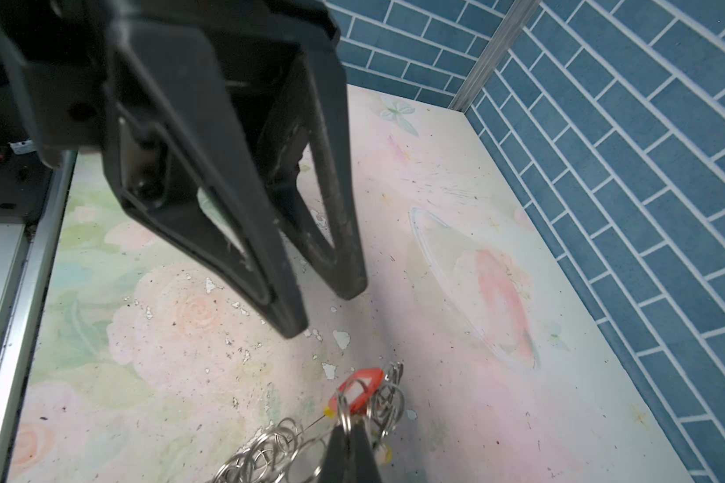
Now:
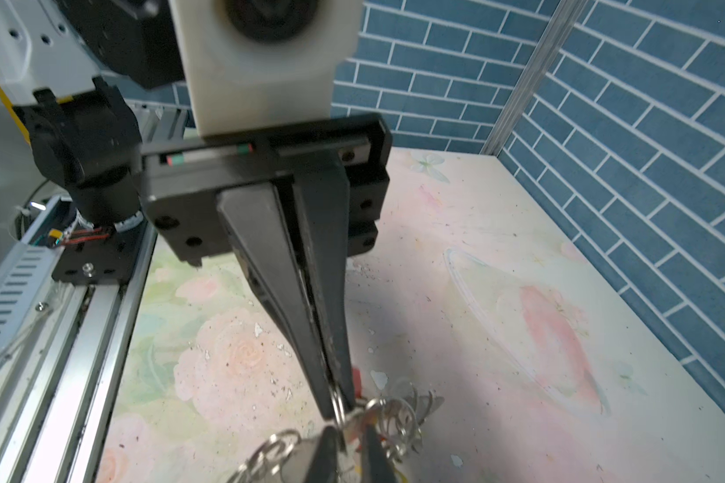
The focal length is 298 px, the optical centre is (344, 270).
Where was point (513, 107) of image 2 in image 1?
[486, 61]
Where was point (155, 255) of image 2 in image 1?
[72, 190]
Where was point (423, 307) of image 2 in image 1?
[386, 267]
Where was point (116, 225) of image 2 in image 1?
[13, 145]
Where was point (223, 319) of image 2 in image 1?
[167, 272]
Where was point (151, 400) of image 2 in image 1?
[80, 365]
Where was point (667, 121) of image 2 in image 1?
[625, 98]
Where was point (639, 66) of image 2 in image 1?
[612, 36]
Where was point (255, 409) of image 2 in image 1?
[209, 372]
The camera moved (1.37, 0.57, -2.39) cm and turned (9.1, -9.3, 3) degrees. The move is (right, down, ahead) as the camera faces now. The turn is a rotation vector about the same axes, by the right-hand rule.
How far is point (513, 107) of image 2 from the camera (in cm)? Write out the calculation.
Match in image 1: (486, 61)
Lens distortion: small, but non-square pixels can throw off triangulation
Depth ≈ 70.1 cm
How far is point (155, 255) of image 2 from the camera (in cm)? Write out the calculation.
Match in image 1: (72, 190)
Lens distortion: small
With the camera's turn undone = (72, 190) rotated by (-9.1, 9.3, -3) degrees = (153, 257)
Parallax in x = 153 - 155 = -2 px, too small to triangulate
Depth ≈ 36.3 cm
